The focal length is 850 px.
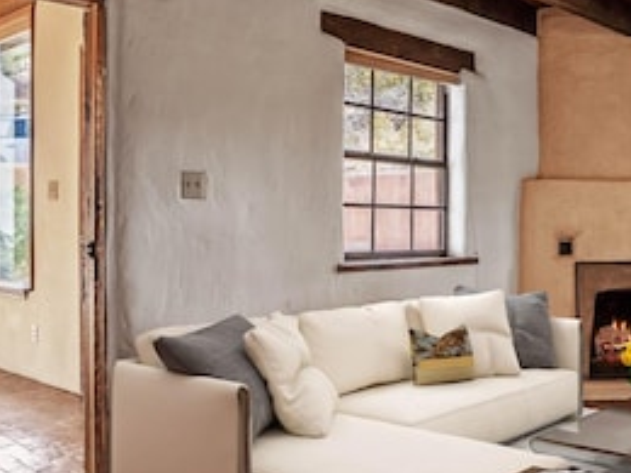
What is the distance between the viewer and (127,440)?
3.57 m

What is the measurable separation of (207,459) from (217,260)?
1.15 m

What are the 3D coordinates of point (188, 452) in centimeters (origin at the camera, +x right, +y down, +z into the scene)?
(-45, 80, 328)

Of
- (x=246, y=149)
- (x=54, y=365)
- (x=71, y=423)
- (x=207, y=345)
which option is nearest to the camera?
(x=207, y=345)

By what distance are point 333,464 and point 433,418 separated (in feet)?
2.60

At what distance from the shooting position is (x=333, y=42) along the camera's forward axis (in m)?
4.61

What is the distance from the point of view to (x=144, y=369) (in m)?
3.52

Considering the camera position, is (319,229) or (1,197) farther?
(1,197)

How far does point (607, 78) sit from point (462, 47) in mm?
1227

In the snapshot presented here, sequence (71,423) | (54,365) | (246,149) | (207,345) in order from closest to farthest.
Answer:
1. (207,345)
2. (246,149)
3. (71,423)
4. (54,365)

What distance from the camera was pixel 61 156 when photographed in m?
6.00

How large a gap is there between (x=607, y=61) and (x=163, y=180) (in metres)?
3.53

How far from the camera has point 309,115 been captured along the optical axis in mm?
4497

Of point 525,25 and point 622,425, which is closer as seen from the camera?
point 622,425

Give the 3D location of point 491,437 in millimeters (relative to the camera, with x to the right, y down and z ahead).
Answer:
(843, 961, 3964)

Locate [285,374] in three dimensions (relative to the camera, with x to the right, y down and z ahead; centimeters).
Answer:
(-11, 54, 342)

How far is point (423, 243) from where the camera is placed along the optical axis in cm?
551

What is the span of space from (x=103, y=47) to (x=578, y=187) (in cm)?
337

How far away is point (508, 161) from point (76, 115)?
288 cm

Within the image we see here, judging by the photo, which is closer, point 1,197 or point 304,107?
point 304,107

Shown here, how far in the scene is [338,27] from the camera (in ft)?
15.2

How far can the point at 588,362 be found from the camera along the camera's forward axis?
5566 millimetres

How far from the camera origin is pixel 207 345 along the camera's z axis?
11.1 ft
